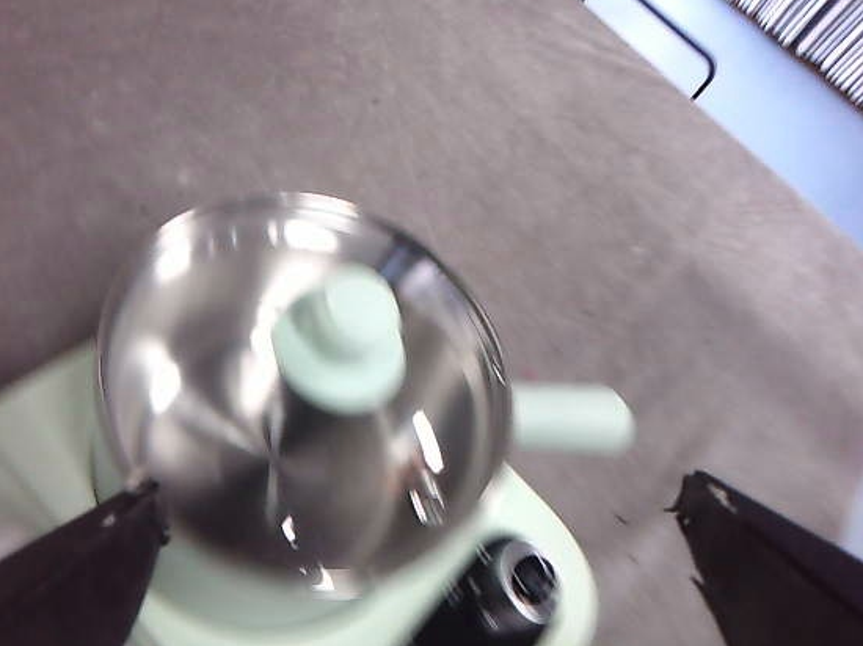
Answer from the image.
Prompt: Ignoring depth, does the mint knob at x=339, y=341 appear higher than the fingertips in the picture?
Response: yes

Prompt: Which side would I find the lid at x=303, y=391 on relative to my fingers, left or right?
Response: left

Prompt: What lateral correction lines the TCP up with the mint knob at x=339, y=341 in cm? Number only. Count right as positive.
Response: -2.9

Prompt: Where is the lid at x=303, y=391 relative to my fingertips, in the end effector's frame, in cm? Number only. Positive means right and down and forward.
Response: [-4.3, 3.6, 11.8]

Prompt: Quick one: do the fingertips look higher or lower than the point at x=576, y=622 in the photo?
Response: higher

